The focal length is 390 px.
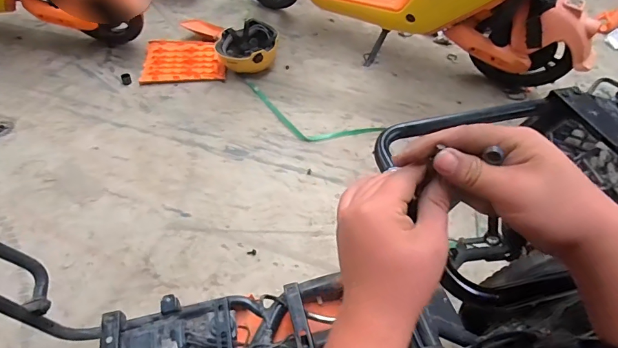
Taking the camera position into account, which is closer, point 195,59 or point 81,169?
point 81,169

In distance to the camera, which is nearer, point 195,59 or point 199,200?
point 199,200

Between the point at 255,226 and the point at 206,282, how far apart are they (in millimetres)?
212

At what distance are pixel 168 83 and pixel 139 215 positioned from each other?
60.0 cm

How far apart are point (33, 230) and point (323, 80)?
1059 millimetres

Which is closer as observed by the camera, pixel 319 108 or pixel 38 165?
pixel 38 165

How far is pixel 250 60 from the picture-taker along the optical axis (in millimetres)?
1442

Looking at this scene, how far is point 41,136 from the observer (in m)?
1.26

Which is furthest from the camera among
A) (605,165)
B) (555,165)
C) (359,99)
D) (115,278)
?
(359,99)

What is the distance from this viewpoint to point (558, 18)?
1.33 meters

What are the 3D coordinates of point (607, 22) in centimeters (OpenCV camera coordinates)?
(151.4, -77.2, 206.6)

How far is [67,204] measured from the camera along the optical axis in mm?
1078

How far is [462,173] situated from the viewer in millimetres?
299

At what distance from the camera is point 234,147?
1.28 m

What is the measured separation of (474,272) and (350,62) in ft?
3.43

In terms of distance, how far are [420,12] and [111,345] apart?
1.44 m

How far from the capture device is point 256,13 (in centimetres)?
189.5

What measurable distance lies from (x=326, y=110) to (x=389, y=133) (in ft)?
3.29

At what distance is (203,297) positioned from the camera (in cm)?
94.3

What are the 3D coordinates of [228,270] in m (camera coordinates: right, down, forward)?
(-0.206, 0.242, 0.989)

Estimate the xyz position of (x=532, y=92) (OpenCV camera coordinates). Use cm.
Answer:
(89.7, -32.8, 162.9)

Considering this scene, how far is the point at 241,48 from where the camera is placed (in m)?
1.57

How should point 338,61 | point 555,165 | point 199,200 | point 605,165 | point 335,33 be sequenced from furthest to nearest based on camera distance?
point 335,33, point 338,61, point 199,200, point 605,165, point 555,165
